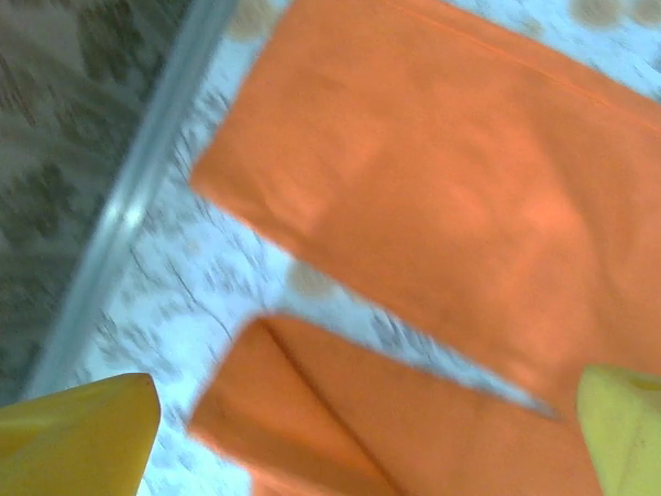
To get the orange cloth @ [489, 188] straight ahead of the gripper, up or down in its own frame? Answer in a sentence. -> In gripper coordinates, pointing straight at the orange cloth @ [489, 188] requires the gripper to move down.
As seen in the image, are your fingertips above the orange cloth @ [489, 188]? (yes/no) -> No.
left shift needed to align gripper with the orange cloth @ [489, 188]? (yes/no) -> No
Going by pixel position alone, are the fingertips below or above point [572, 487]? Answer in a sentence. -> In the picture, the fingertips are above point [572, 487].
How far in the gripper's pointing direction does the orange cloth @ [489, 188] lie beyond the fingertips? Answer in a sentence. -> The along-axis distance from the fingertips to the orange cloth @ [489, 188] works out to 0.234 metres.
